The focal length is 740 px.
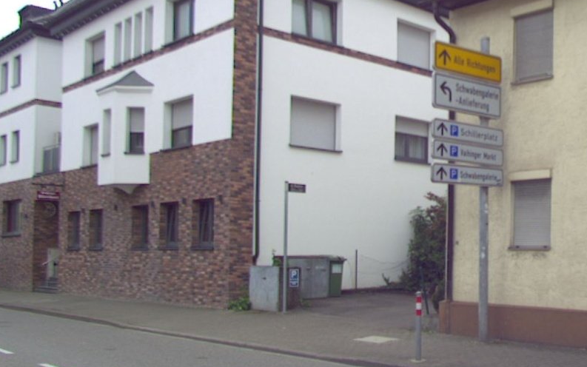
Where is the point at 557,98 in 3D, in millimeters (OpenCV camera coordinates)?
(4194, -1355, 11346)

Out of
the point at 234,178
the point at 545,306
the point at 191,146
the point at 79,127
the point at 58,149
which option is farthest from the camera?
the point at 58,149

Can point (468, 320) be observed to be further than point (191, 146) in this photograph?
No

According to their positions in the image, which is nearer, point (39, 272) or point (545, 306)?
point (545, 306)

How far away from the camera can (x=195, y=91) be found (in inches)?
821

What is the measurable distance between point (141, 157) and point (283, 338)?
11386 millimetres

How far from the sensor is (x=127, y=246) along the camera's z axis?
77.9ft

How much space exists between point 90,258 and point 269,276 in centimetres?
1022

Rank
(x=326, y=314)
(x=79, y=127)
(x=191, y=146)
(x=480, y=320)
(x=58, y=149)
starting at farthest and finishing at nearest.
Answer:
(x=58, y=149) → (x=79, y=127) → (x=191, y=146) → (x=326, y=314) → (x=480, y=320)

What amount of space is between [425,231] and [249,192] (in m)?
5.69

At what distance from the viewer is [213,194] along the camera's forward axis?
19.7 metres

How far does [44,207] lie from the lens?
1224 inches

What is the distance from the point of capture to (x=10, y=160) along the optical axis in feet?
110

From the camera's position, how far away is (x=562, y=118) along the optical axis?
11244 mm

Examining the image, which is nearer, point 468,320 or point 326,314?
point 468,320

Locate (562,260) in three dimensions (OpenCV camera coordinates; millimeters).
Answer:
(4173, 1156, 10965)

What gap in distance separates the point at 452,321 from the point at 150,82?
13476mm

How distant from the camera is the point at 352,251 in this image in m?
21.2

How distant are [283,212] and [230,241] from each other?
1.74 metres

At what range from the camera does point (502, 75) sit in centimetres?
1217

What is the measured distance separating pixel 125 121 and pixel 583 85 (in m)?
15.4

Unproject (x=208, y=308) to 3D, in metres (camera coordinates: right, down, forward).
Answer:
(-2.03, 3.01, 18.92)

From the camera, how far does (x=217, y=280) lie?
1924 centimetres
